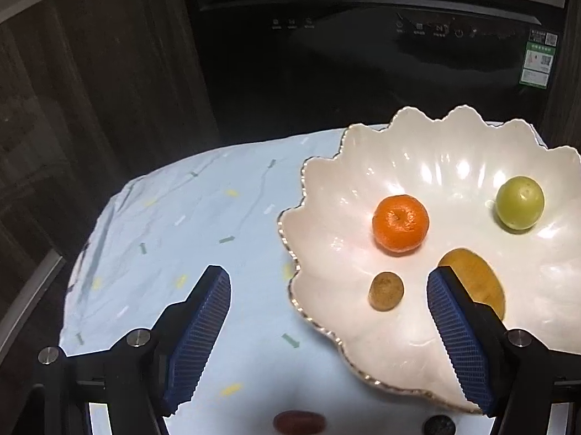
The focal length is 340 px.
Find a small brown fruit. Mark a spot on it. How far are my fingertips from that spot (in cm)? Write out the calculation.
Where the fingertips would meet: pixel (327, 271), depth: about 13.1 cm
Small brown fruit: pixel (386, 291), depth: about 23.1 cm
Forward = object depth - fingertip depth = 23.1 - 13.1 = 10.0 cm
Right of the fingertips: about 4.2 cm
Down from the fingertips: about 4.3 cm
Total distance = sqrt(forward^2 + right^2 + down^2) = sqrt(10.0^2 + 4.2^2 + 4.3^2) = 11.7 cm
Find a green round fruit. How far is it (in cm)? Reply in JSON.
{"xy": [519, 203], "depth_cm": 26.1}
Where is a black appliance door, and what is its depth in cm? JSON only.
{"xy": [377, 68], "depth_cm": 48.3}
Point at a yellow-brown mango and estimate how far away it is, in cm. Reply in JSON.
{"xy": [476, 277], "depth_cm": 21.4}
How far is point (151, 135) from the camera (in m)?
0.547
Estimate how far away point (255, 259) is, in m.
0.293
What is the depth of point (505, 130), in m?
0.311
